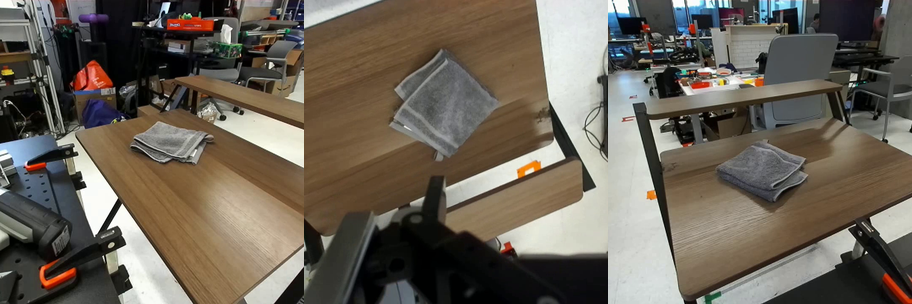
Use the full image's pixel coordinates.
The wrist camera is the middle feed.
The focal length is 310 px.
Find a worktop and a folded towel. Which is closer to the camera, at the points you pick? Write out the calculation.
Worktop: at (313, 109), depth ≈ 58.1 cm
Folded towel: at (451, 103), depth ≈ 64.0 cm
Depths: 58.1 < 64.0
Closer to the camera: worktop
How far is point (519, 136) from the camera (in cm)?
74.3
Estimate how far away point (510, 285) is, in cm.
7.3
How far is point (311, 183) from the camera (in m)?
0.668
